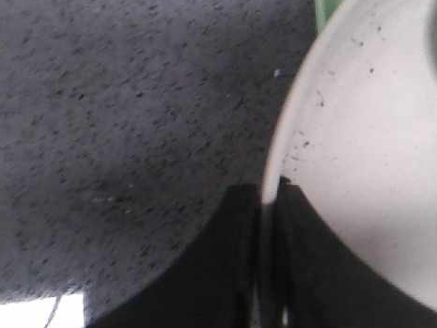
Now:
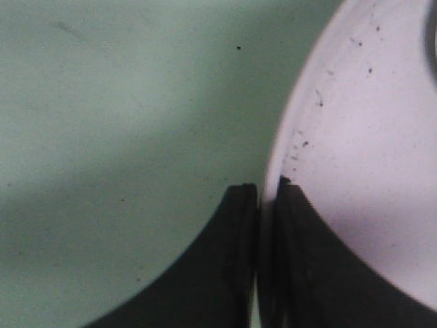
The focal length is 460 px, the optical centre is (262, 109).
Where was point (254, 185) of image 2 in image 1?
on the gripper
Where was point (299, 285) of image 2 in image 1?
on the gripper
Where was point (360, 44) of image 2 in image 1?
moved
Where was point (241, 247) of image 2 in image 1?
on the gripper
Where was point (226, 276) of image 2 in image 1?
on the gripper
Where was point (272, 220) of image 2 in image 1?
on the gripper
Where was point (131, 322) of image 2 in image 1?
on the gripper
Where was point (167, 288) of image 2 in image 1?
on the gripper
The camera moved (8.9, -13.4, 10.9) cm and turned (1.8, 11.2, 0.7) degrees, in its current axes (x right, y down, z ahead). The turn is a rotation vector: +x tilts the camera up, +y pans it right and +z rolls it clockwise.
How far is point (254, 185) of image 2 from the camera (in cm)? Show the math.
Same point in image 1: it moves with the camera, so can't triangulate
Depth by eye: about 12.0 cm
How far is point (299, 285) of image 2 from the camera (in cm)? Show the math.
Same point in image 1: it moves with the camera, so can't triangulate
Depth by eye: about 7.7 cm
